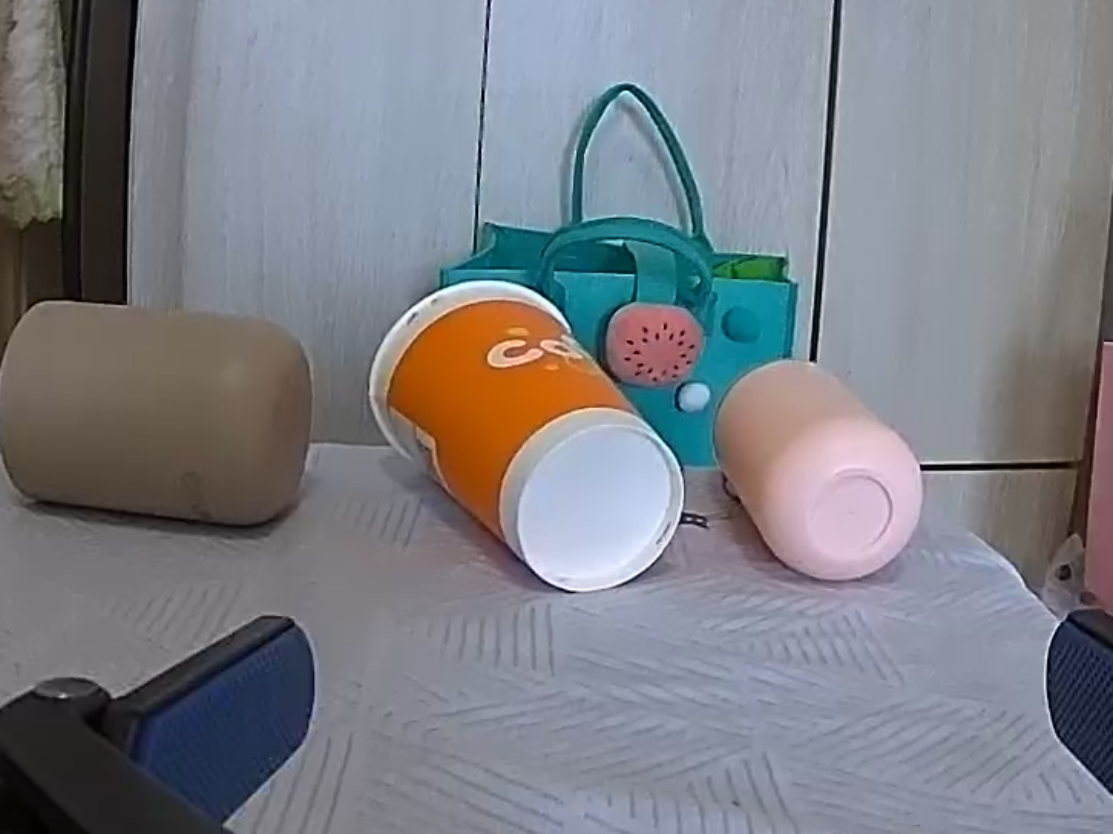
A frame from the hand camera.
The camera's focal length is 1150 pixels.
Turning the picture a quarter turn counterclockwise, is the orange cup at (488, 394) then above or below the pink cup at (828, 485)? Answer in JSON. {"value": "below"}
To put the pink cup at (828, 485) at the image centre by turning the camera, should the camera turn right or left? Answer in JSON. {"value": "right"}
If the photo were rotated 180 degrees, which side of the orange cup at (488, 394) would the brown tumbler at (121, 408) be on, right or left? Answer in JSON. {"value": "right"}
